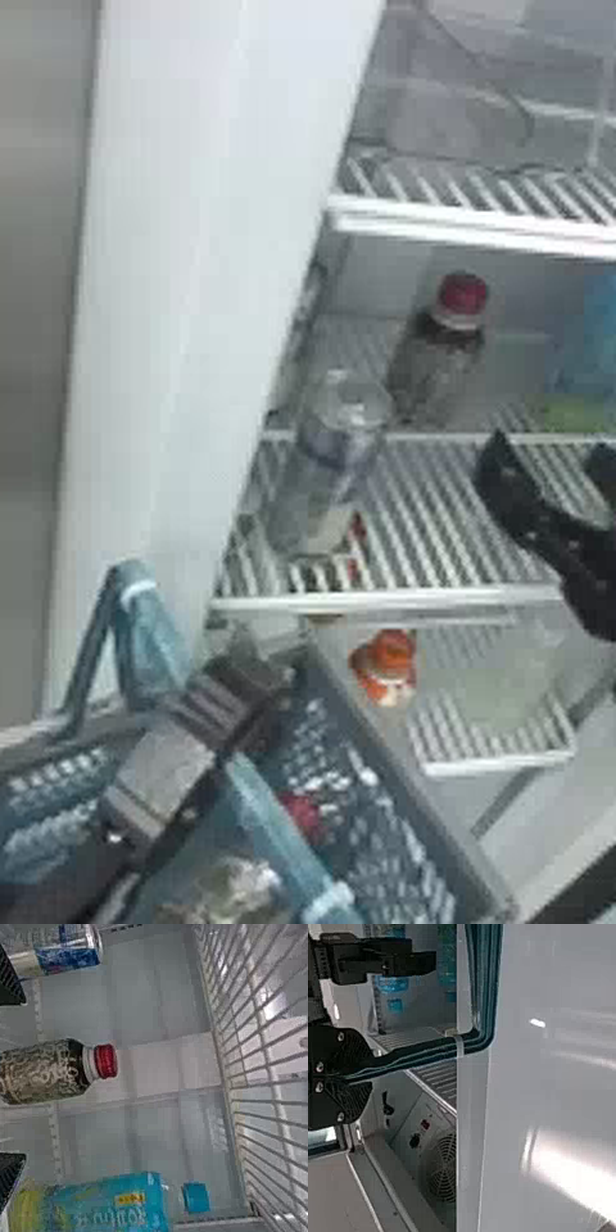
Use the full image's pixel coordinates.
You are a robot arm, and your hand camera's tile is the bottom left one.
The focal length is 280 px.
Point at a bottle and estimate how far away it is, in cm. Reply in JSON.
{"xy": [42, 1073], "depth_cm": 28.7}
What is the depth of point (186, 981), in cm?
45.8
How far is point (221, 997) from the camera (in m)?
0.393
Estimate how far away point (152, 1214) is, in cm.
26.4
